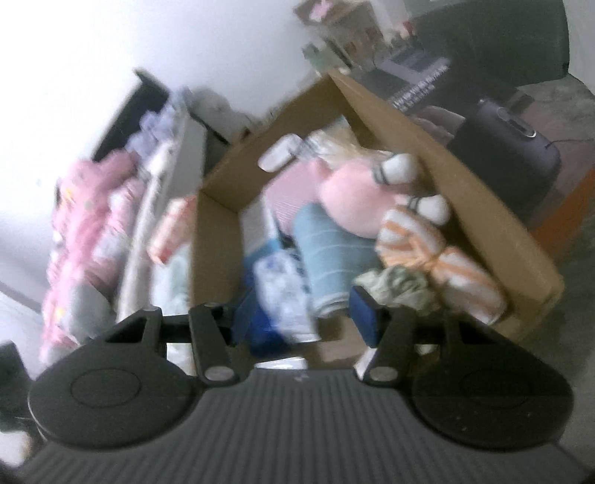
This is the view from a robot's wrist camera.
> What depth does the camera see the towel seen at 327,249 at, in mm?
259 millimeters.
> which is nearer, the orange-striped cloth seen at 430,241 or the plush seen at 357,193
The orange-striped cloth.
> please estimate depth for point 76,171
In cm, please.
140.8 centimeters.
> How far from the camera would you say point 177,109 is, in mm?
1514 millimeters.
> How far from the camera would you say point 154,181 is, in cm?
100.9 centimeters.
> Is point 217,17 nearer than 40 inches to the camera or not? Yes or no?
No.
